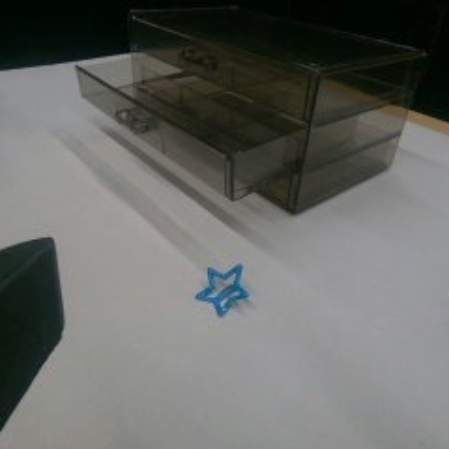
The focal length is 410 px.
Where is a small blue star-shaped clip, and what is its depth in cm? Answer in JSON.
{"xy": [225, 294], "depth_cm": 23.4}
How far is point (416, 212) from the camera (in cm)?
31.6
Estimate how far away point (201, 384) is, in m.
0.19
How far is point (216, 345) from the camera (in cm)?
20.6
